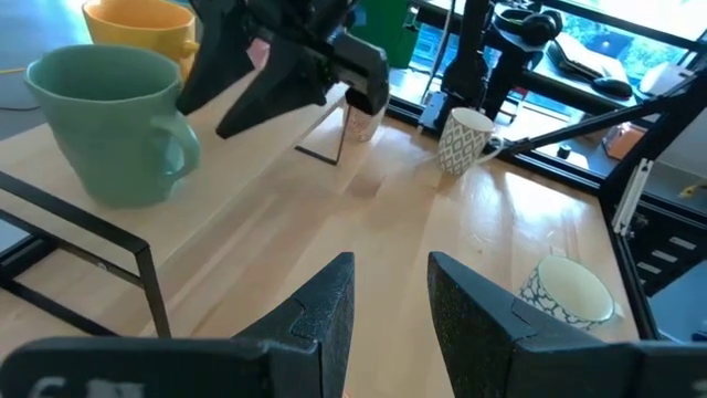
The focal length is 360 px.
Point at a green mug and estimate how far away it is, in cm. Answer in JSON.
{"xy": [104, 87], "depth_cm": 27.2}
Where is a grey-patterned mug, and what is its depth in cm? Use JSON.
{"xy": [563, 289], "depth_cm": 41.8}
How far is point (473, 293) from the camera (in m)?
0.077
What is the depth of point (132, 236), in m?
0.223
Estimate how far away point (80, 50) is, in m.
0.252
